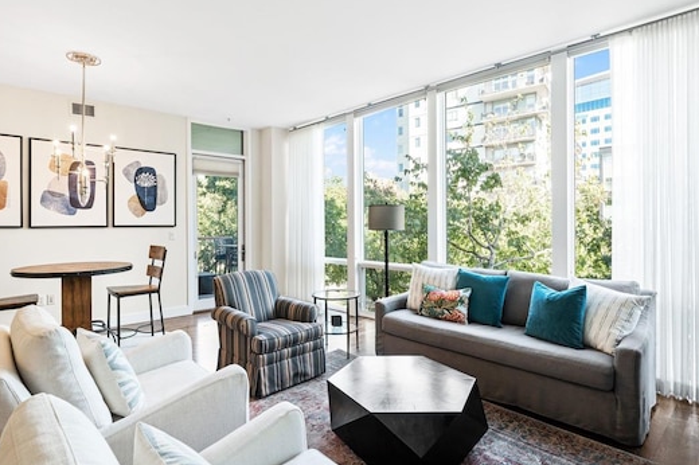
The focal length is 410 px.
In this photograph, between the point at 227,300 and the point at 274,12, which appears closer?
the point at 274,12

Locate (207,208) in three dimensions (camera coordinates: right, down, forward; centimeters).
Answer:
(-211, -35, 598)

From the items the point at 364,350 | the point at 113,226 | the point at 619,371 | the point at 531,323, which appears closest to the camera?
the point at 619,371

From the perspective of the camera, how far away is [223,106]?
5.15 meters

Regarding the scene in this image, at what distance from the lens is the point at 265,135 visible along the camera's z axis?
20.9 ft

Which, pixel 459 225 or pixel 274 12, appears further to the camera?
pixel 459 225

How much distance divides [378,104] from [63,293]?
13.0 ft

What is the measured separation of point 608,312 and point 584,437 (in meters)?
0.78

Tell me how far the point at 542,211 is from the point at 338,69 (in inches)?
93.0

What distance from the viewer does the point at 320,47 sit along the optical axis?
3.43 meters

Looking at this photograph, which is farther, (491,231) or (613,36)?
(491,231)

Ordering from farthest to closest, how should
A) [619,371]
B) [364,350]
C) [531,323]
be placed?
[364,350] > [531,323] > [619,371]

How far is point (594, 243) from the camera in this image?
359cm

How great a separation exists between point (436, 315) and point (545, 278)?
906mm

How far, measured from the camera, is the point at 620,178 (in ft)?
10.8

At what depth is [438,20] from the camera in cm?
300

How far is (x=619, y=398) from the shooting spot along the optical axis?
2.45 m

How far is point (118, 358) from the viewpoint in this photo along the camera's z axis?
72.5 inches

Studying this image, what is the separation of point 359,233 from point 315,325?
2255 mm

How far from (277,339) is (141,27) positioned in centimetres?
256

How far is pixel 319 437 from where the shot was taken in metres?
2.49

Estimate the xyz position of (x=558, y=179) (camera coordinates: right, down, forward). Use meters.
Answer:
(1.83, -0.47, 3.66)

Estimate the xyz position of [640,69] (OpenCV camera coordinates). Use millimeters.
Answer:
(2217, -1252, 3177)
